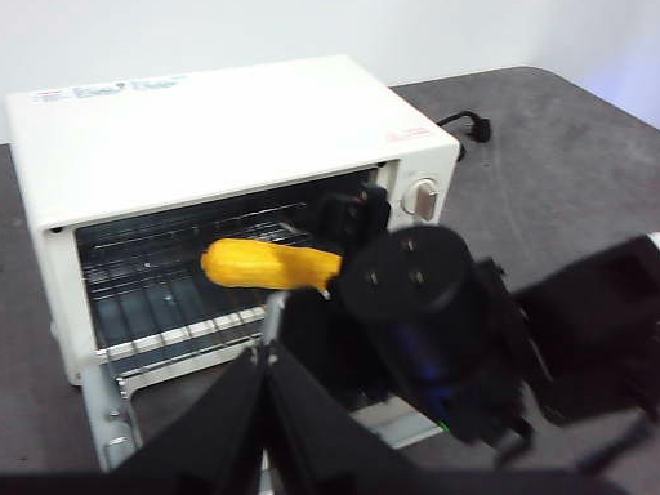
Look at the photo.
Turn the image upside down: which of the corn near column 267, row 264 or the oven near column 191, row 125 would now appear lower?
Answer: the oven
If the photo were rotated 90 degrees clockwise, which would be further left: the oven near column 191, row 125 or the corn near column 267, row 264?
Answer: the corn
